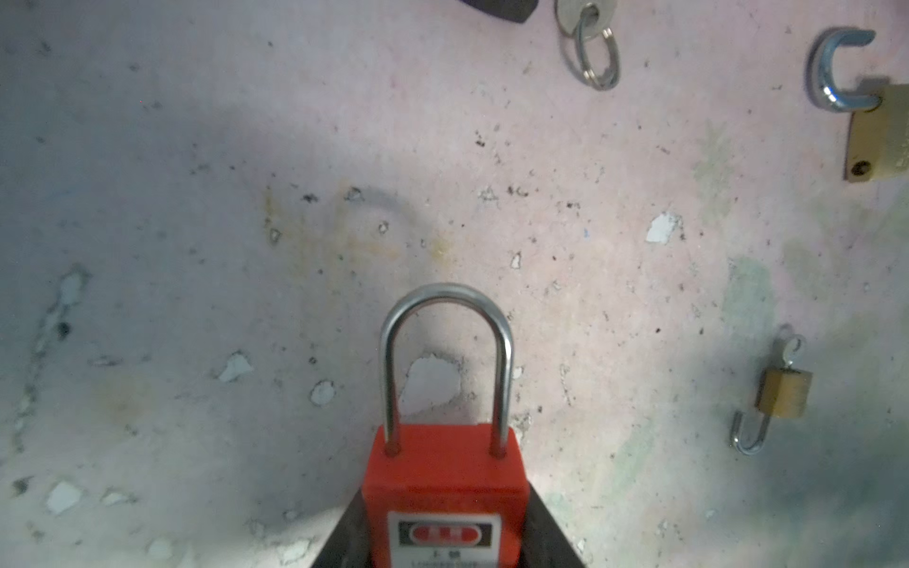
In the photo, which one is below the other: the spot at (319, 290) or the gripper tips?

The gripper tips

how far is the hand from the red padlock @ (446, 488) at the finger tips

Approximately 1.2 inches

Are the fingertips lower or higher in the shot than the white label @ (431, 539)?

Higher

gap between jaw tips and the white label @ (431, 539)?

Approximately 0.9 inches

